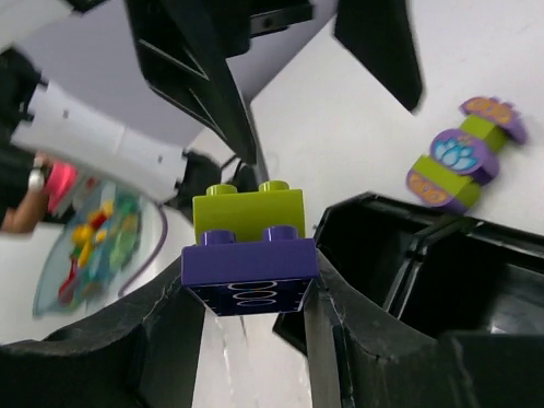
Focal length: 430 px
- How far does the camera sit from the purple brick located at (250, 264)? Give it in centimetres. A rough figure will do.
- 10 cm
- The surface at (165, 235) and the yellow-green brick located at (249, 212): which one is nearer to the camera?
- the yellow-green brick located at (249, 212)
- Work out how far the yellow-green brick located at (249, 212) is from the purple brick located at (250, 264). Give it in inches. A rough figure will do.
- 1 in
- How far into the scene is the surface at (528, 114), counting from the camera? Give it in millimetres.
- 408 mm
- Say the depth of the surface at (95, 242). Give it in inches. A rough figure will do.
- 39 in
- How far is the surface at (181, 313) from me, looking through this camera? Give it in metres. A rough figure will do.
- 0.10 m
